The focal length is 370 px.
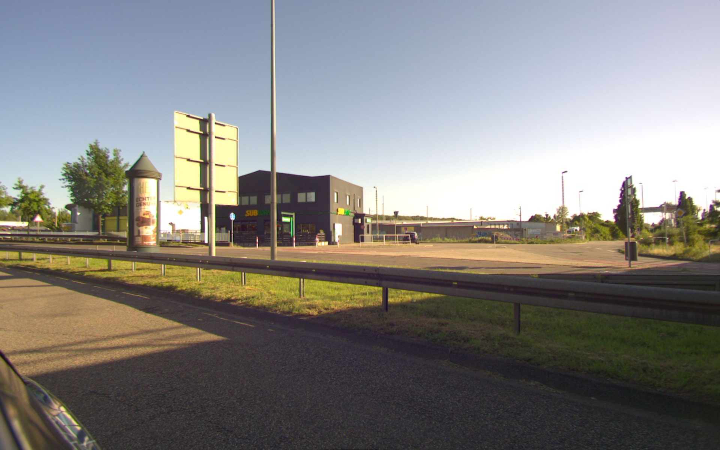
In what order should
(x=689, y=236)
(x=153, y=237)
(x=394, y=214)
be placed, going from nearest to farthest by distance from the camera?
1. (x=153, y=237)
2. (x=689, y=236)
3. (x=394, y=214)

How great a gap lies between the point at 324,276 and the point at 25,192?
51881 millimetres

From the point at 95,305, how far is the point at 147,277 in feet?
11.1

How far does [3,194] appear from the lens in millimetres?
30433

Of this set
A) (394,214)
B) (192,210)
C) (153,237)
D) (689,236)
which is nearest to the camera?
(153,237)

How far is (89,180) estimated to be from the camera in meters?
36.6

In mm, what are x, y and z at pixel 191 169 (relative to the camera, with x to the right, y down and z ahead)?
(-5706, -1845, 13132)

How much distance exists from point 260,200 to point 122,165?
14369mm

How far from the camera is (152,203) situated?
1967 cm

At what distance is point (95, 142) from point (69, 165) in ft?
11.1

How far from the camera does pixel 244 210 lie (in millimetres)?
44340

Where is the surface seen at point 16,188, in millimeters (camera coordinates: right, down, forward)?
(-38326, -3949, 42459)

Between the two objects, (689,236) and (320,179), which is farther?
(320,179)

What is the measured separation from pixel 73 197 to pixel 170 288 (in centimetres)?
3701

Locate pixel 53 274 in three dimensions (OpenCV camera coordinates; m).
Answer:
(-11.01, 1.80, 13.67)

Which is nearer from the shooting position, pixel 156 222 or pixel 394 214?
pixel 156 222

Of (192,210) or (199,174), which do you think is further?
(192,210)

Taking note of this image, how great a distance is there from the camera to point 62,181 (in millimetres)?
36960

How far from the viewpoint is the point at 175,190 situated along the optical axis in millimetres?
12730

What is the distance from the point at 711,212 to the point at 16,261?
60121 mm

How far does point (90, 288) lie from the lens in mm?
10456

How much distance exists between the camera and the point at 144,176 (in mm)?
19320

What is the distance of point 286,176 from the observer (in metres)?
42.3
